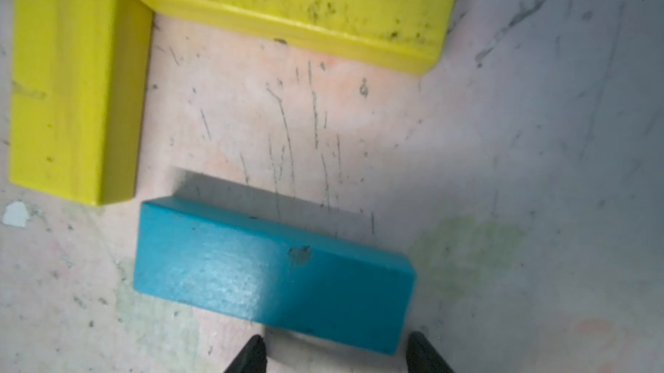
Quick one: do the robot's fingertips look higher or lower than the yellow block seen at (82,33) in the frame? Lower.
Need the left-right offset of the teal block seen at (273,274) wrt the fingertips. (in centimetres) Left: 1.8 cm.
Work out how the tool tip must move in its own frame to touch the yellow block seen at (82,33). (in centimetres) Left: 7.2 cm / up: 9.7 cm / forward: 2.0 cm.
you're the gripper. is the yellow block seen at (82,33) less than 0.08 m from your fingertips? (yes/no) No.
